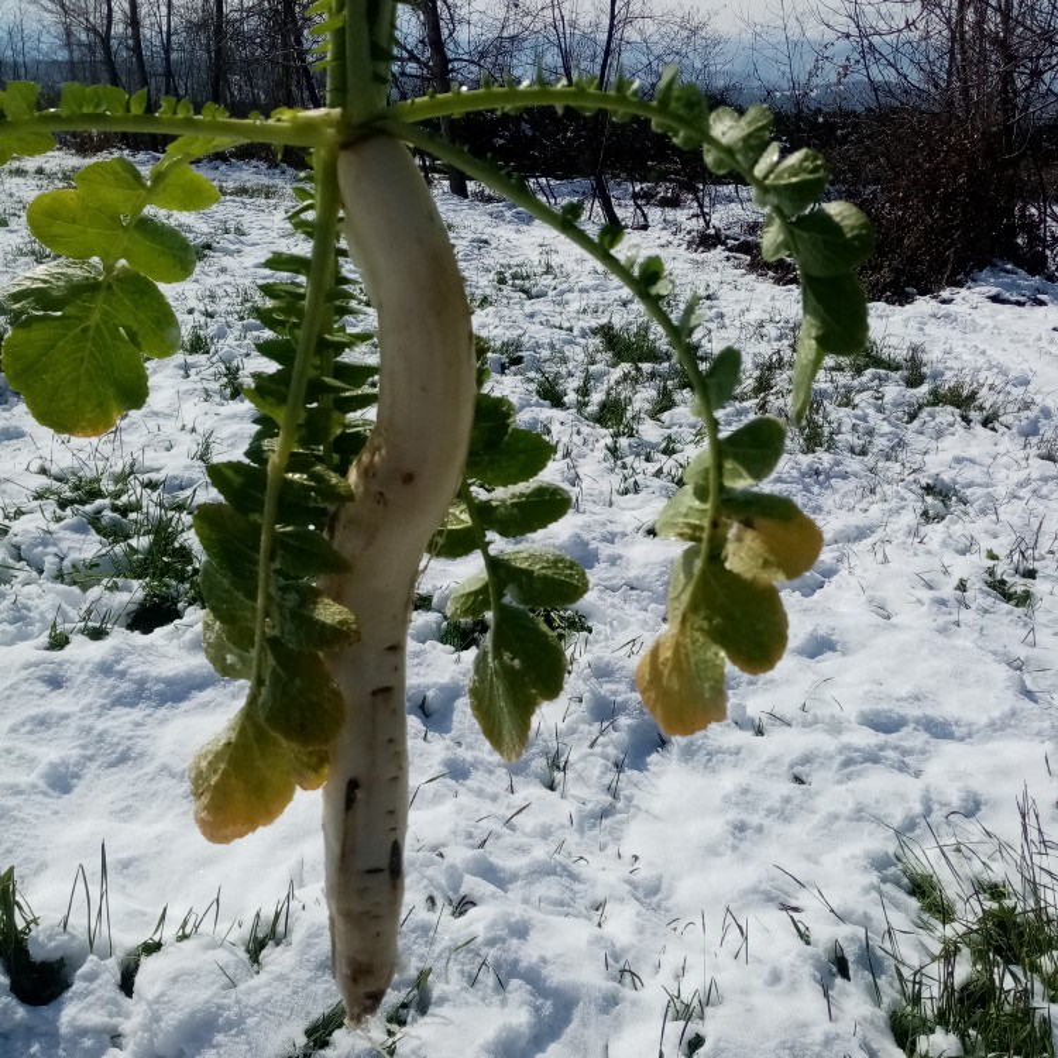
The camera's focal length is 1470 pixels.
Please estimate the real-world length of the long white root seen at (387, 546), taking its longest visible dimension. Answer: 34.6 cm
will need to grip the yellowing leaf seen at (240, 779), how wide is it Answer: 5.1 cm
gripper aperture needed for the green radish leaf seen at (514, 677)? Answer: 3.9 cm
Report the longest visible dimension of the green radish leaf seen at (514, 677). Answer: 6.4 cm
